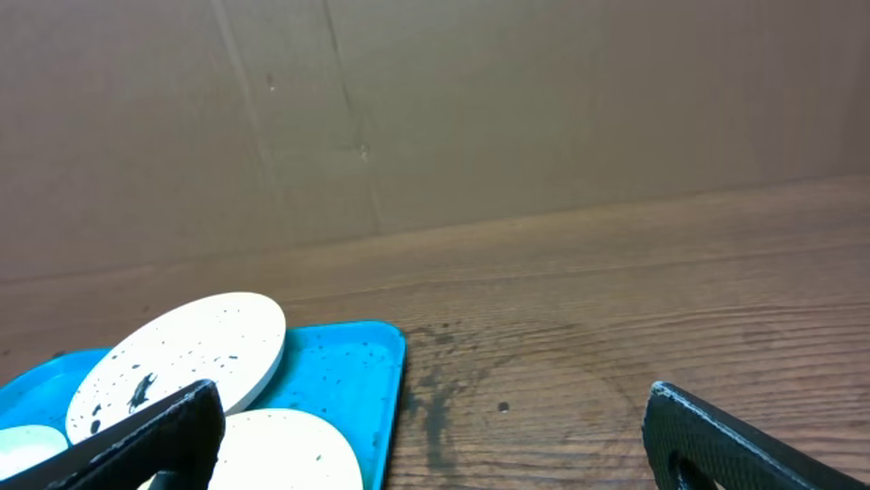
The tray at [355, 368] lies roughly 30.7 cm from the fingertips.
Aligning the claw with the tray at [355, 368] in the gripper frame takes 6.8 cm left and 18.8 cm down.
